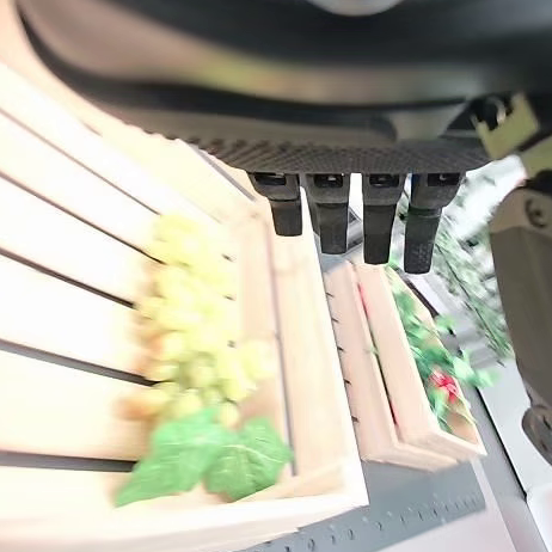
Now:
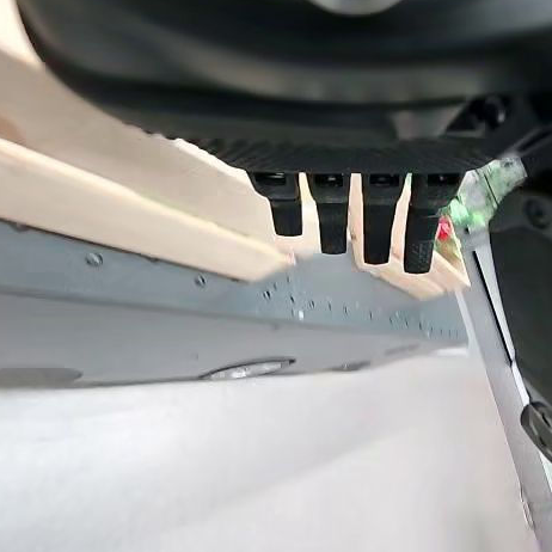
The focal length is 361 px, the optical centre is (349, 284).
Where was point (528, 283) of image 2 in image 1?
on the gripper
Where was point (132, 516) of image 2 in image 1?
out of view
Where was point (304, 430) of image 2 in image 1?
out of view
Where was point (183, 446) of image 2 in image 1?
out of view
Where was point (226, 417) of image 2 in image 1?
out of view
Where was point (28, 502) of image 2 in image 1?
out of view
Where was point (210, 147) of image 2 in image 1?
on the gripper
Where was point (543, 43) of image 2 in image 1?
on the gripper
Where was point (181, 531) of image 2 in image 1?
out of view
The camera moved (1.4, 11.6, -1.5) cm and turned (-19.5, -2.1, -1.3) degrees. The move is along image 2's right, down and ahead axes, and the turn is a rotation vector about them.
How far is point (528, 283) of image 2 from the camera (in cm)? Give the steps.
In image 1: it moves with the camera, so can't triangulate
Depth by eye ≈ 7.3 cm
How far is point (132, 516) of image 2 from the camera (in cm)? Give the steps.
In image 1: out of view, so can't triangulate
Depth by eye ≈ 56.9 cm
